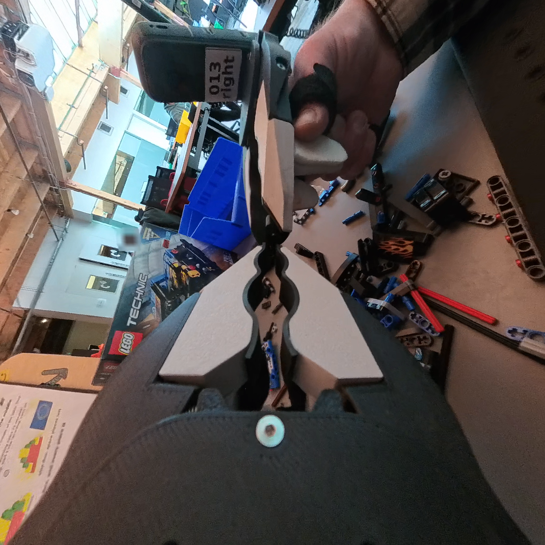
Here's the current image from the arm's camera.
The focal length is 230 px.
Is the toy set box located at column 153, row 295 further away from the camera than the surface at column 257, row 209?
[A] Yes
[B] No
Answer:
[A]
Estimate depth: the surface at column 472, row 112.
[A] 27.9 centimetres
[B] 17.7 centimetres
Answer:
[B]
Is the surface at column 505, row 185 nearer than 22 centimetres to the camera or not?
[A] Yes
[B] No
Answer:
[A]
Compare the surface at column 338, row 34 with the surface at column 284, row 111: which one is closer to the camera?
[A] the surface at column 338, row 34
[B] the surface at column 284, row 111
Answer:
[B]
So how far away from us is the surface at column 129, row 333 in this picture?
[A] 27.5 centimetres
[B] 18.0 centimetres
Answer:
[A]
